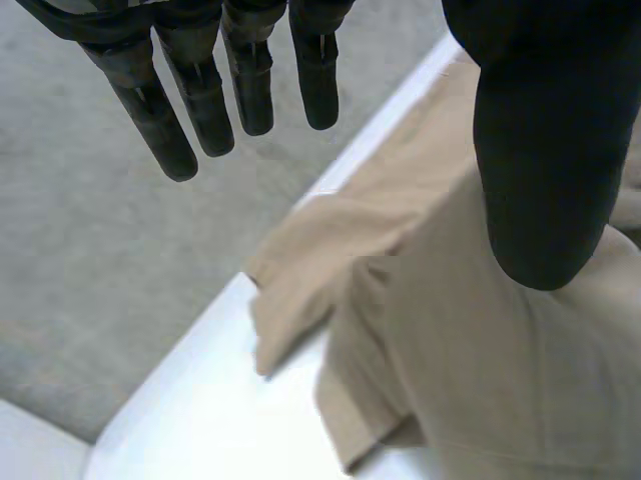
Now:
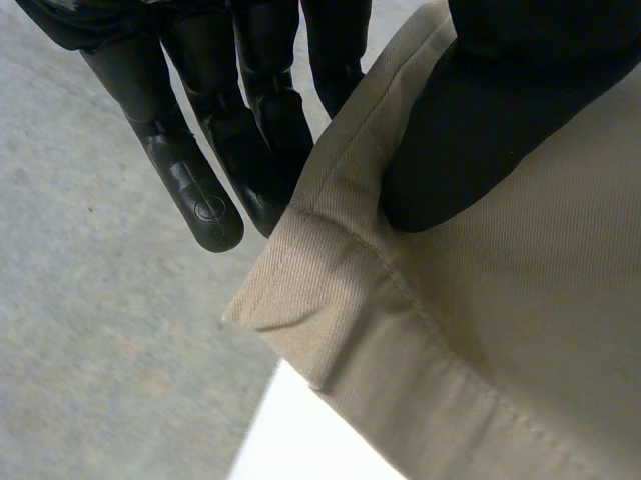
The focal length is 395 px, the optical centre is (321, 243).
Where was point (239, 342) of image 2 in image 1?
[196, 266]
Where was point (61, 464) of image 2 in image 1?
[39, 315]
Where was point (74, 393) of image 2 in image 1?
[61, 266]
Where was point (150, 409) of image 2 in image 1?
[115, 295]
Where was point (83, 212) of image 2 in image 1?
[103, 132]
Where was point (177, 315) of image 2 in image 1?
[154, 231]
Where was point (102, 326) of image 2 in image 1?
[95, 223]
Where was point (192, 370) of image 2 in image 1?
[154, 276]
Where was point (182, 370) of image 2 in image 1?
[147, 274]
